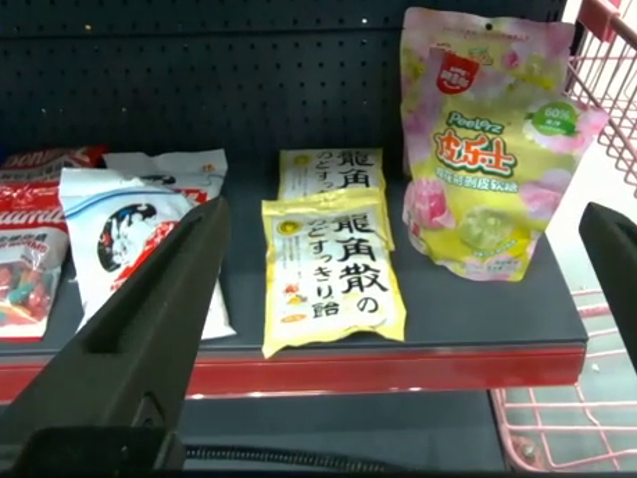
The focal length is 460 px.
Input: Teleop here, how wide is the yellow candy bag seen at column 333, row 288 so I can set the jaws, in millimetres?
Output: 113 mm.
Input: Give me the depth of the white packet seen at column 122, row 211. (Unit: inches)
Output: 16.5 in.
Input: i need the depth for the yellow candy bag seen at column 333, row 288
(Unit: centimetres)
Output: 41.0 cm.
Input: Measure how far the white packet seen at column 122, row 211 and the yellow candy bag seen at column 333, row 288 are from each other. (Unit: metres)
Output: 0.206 m.
